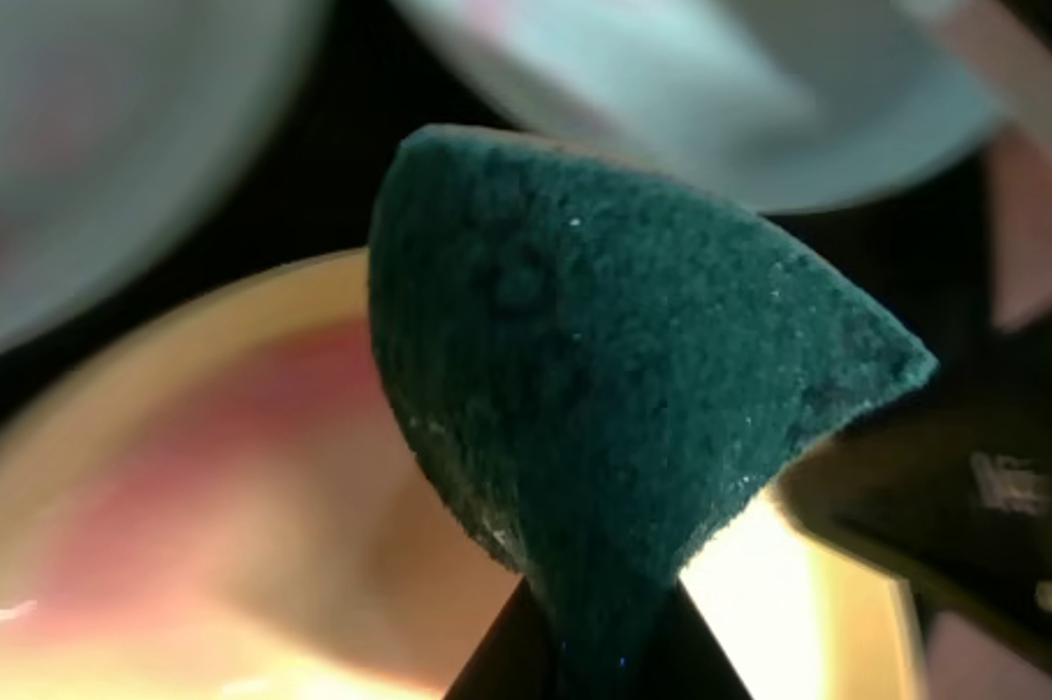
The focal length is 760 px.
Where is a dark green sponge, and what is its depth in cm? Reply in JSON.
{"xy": [594, 367], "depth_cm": 7.8}
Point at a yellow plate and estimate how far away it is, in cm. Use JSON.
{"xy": [200, 599], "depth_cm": 13.2}
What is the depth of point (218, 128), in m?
0.133
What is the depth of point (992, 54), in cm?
10.6
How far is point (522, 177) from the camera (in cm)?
8.0
